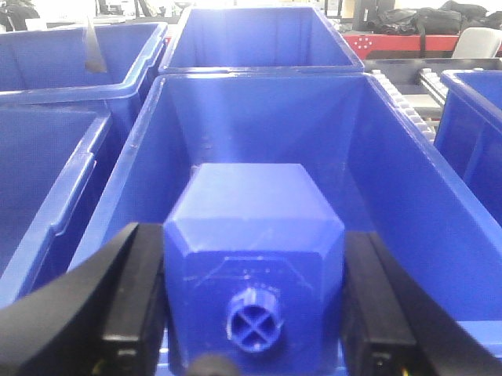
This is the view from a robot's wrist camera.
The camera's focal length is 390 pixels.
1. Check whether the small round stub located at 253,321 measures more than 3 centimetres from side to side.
no
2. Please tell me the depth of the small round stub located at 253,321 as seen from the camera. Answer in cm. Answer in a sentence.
The camera is 8.2 centimetres from the small round stub located at 253,321.
